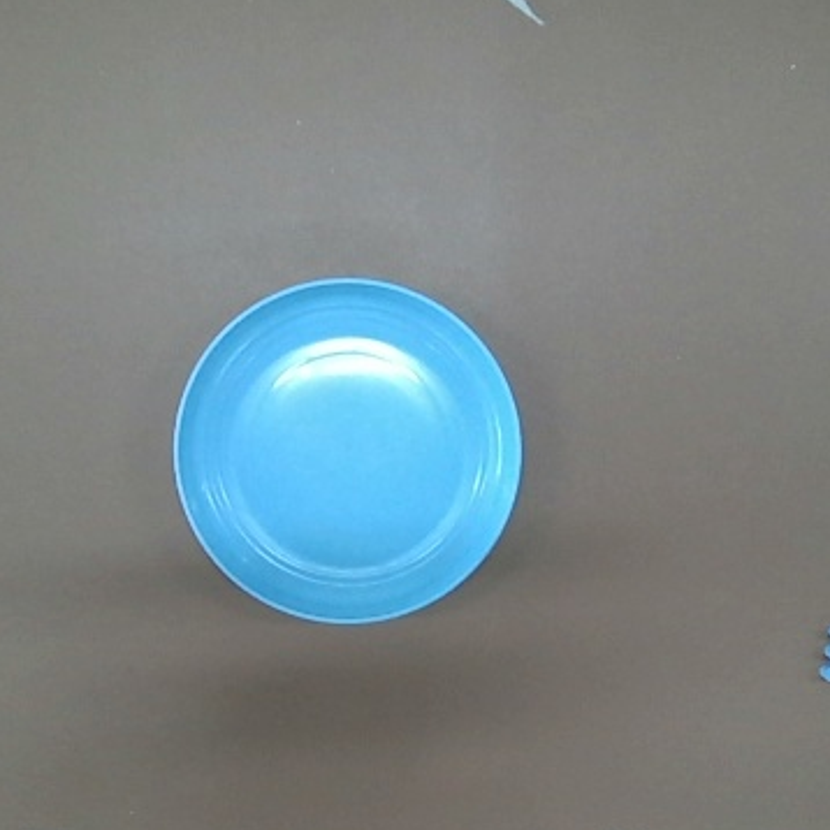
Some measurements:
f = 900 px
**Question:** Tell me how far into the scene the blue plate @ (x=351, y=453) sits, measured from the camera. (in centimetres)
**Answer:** 53.0 cm.

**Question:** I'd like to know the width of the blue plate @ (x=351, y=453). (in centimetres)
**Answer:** 19.9 cm.

